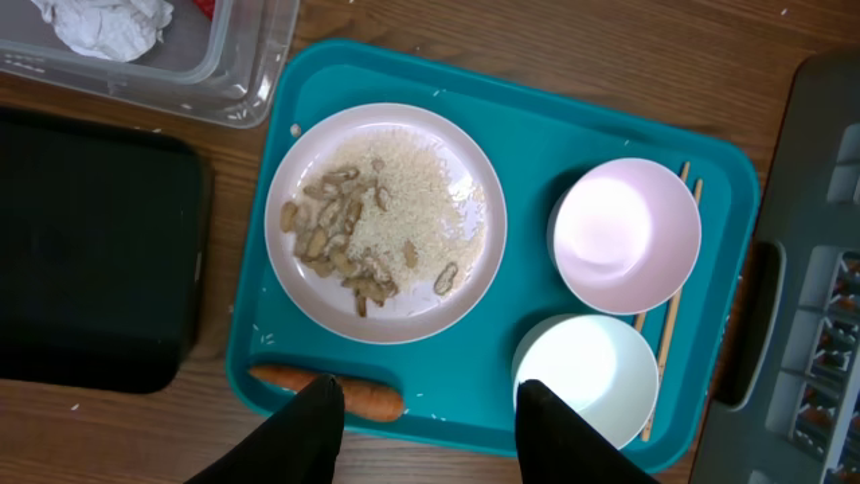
Is the gripper more to the left than the carrot at (371, 398) is?
a. No
b. Yes
-> a. No
Please report the distance between the fingertips and the white plate at (419, 313).
a. 159 millimeters
b. 269 millimeters
c. 456 millimeters
-> b. 269 millimeters
Tell me the sideways offset of the bowl at (625, 223) relative to the end effector.
a. right by 165 millimeters
b. left by 165 millimeters
-> a. right by 165 millimeters
Approach-axis distance from fingertips to the carrot at (371, 398), please.
a. 131 millimeters
b. 187 millimeters
-> b. 187 millimeters
How far does the arm still need to advance before the fingertips are even with the bowl at (625, 223)?
a. 191 millimeters
b. 386 millimeters
c. 272 millimeters
-> c. 272 millimeters
